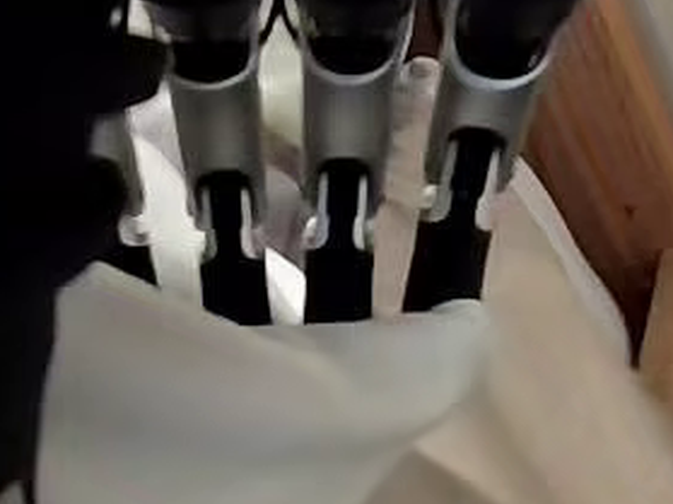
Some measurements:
From where the picture was taken, the surface at column 211, row 456 is about 5 in away.
From the look of it, the surface at column 73, row 406 is 4 in from the camera.
The scene depth at the surface at column 334, row 350 is 5 in.
